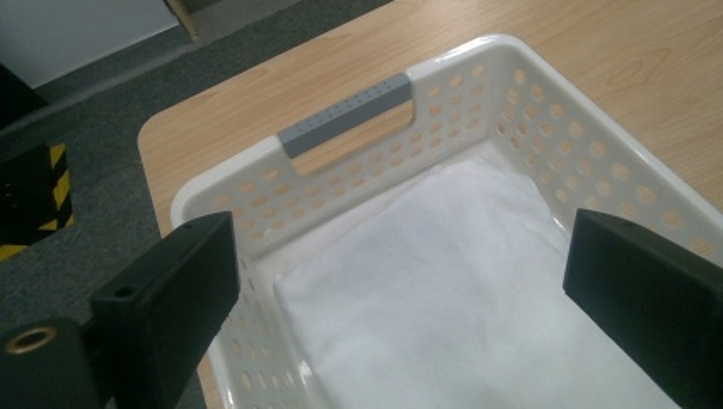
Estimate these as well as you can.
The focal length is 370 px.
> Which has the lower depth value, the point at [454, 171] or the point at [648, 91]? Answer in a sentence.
Of the point at [454, 171] and the point at [648, 91], the one in front from the camera's view is the point at [454, 171].
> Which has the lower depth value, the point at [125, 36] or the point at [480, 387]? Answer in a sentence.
Of the point at [125, 36] and the point at [480, 387], the one in front from the camera's view is the point at [480, 387].
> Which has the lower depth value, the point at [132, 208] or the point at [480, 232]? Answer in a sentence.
Of the point at [132, 208] and the point at [480, 232], the one in front from the camera's view is the point at [480, 232].
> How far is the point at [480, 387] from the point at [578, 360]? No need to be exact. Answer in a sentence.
The segment joining the point at [480, 387] and the point at [578, 360] has a length of 0.05 m.
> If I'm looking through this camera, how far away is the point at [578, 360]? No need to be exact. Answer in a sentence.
In camera coordinates, the point at [578, 360] has a depth of 0.19 m.
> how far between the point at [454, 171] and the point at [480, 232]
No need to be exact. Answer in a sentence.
Going straight from the point at [454, 171] to the point at [480, 232] covers 0.04 m.
